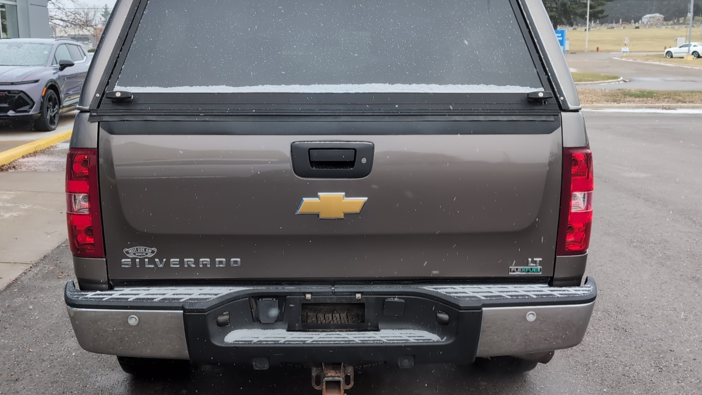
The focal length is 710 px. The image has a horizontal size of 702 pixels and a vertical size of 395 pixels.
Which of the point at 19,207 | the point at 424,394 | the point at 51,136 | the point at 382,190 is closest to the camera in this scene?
the point at 382,190

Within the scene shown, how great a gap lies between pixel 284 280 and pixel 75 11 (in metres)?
30.3

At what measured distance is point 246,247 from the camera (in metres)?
2.73

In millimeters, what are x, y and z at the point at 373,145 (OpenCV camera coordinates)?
(83, -191, 2640)

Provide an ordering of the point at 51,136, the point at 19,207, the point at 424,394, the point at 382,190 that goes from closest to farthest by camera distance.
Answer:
the point at 382,190 → the point at 424,394 → the point at 19,207 → the point at 51,136

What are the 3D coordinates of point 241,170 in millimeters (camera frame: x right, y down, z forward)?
(-406, -99, 2629)

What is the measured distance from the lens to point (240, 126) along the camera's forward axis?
2.63 metres

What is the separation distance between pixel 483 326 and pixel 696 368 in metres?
1.85

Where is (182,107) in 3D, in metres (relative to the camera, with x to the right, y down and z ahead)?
(-0.63, -0.34, 2.65)

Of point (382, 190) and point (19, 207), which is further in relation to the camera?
point (19, 207)

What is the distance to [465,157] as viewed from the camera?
267cm

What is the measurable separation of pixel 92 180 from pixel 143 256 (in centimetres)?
35

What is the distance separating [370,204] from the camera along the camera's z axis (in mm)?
2676

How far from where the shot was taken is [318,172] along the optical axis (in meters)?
2.63

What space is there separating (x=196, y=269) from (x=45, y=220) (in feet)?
15.8

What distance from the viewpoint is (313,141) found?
2.63 meters

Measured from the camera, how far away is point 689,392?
3605 mm

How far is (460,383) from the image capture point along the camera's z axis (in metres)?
3.69

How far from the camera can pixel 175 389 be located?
3592mm

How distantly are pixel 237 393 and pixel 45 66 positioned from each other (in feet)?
37.5

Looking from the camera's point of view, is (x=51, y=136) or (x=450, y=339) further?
(x=51, y=136)

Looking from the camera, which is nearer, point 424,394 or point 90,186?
point 90,186

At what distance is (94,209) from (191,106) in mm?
539
